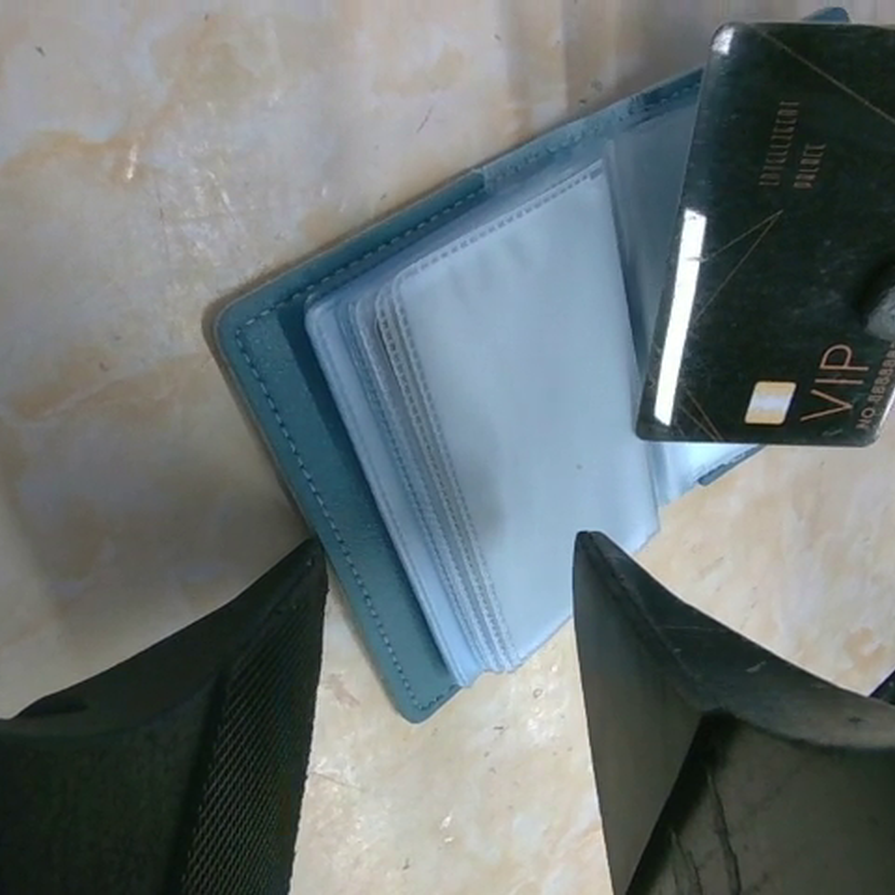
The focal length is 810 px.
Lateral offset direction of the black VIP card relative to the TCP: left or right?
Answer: right
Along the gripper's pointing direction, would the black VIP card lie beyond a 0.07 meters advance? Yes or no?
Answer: no
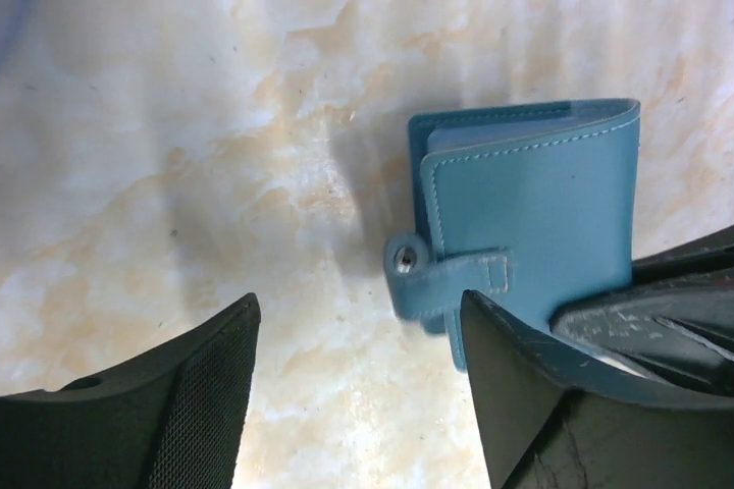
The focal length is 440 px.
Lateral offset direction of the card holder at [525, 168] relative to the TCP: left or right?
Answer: right
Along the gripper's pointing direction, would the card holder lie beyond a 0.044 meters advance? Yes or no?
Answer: no
